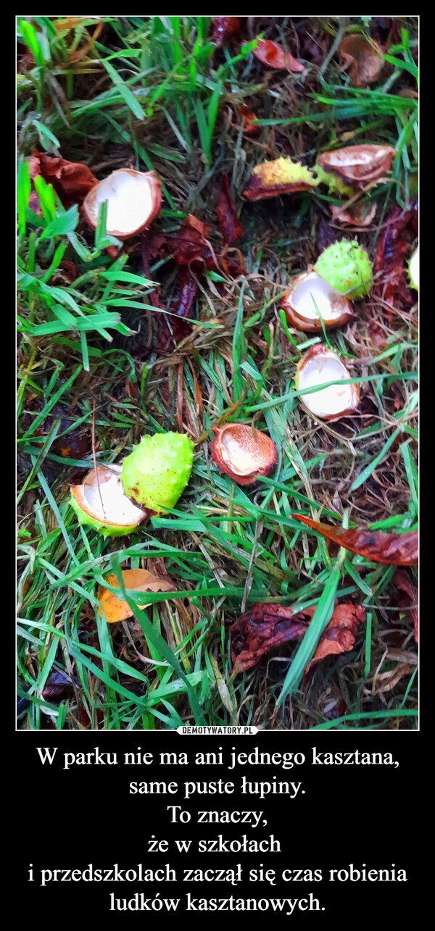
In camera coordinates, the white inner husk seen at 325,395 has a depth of 17.1 inches.
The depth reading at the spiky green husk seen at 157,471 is 16.2 inches.
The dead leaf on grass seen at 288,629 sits 15.9 inches from the camera.
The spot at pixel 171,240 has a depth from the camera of 17.0 inches.
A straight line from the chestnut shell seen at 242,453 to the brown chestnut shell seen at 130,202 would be 7.0 inches long.
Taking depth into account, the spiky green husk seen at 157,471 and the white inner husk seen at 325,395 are 4.8 inches apart.
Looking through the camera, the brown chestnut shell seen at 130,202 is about 16.8 inches away.
